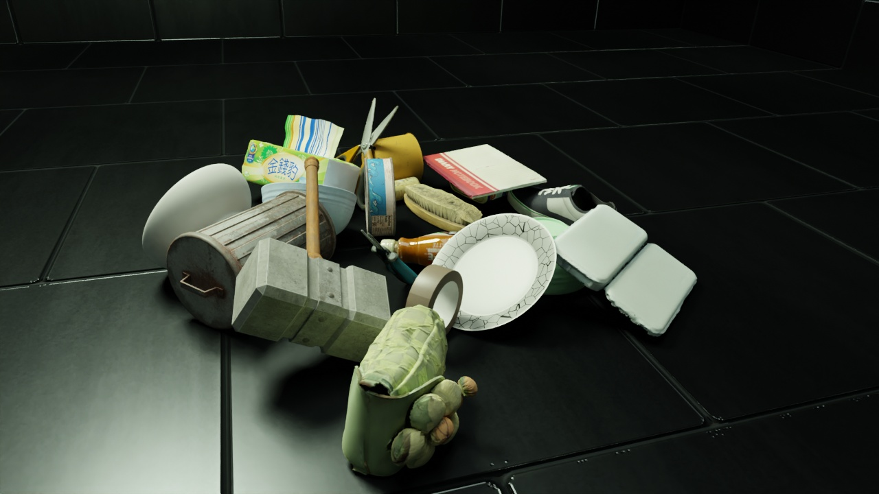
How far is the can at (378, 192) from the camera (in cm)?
103.1
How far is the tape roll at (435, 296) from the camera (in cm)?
78.7
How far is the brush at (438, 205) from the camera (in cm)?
110.3
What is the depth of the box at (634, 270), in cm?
88.4
